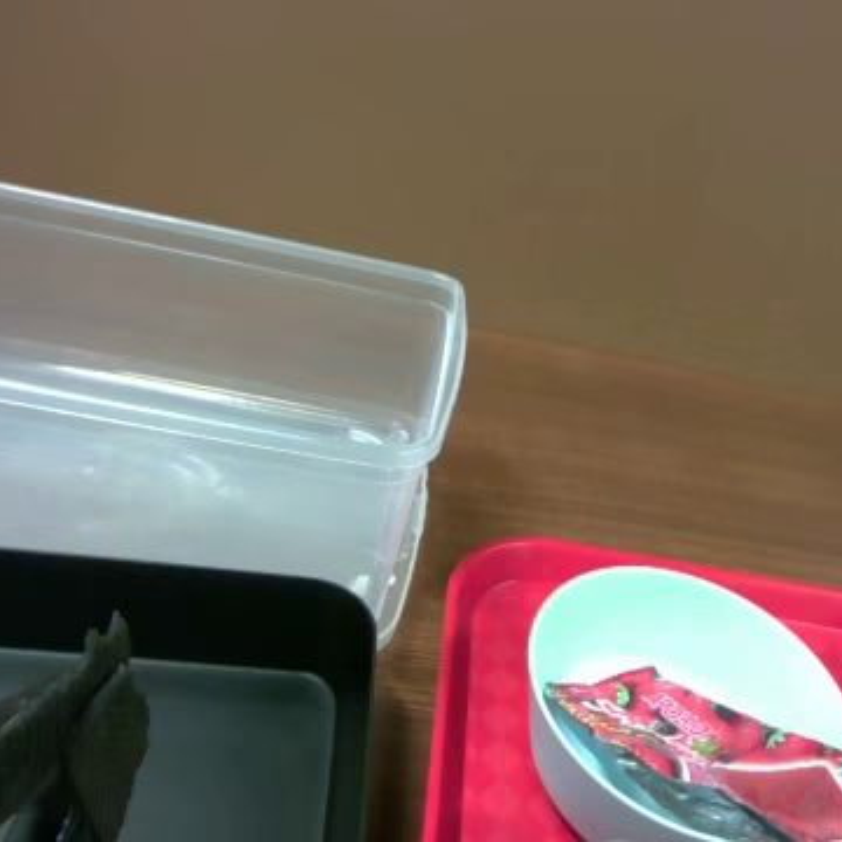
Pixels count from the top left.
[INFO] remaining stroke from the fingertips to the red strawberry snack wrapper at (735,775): 10.5 centimetres
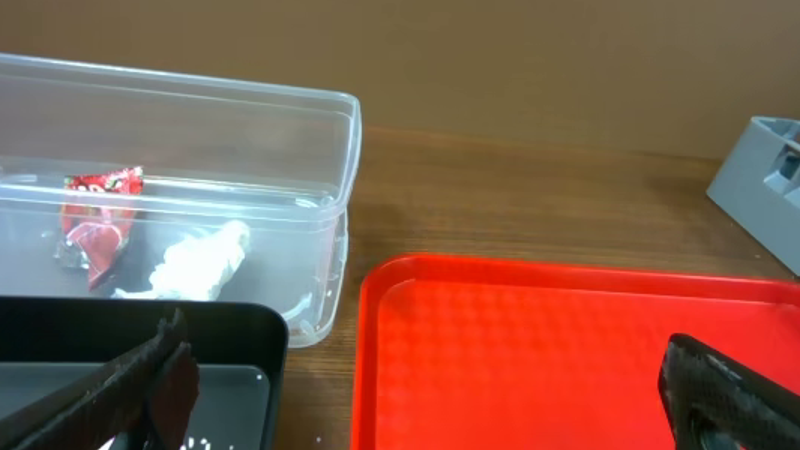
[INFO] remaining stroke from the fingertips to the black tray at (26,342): 12.4 centimetres
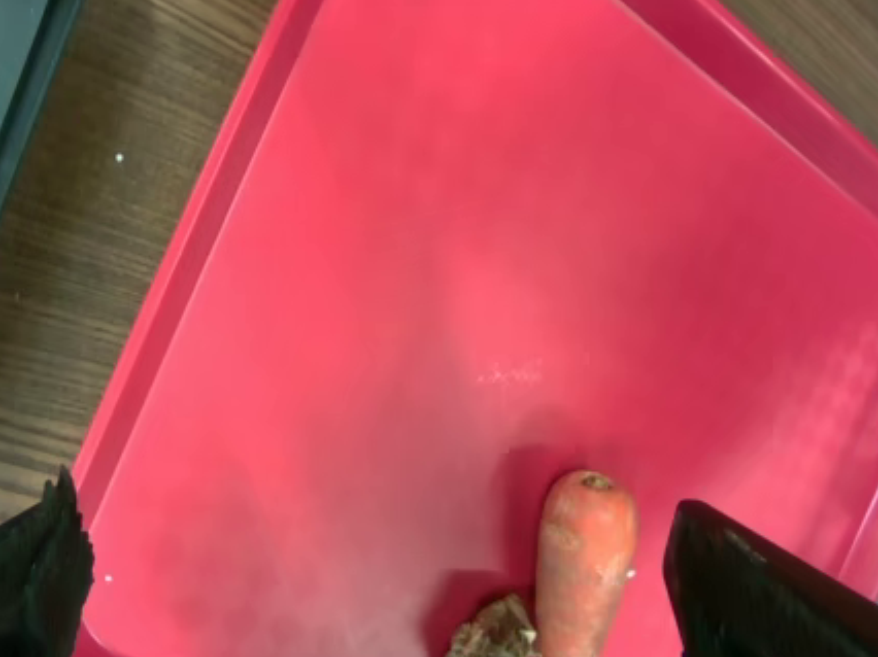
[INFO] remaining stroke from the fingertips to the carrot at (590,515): 11.2 centimetres
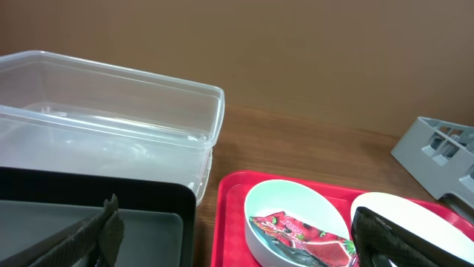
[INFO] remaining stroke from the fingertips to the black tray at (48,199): 13.8 centimetres
